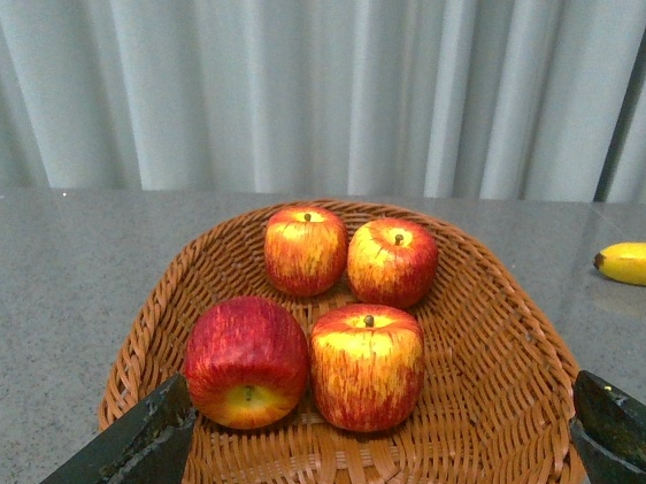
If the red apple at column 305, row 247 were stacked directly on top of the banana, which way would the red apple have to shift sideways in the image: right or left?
right
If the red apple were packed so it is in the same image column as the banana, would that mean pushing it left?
no
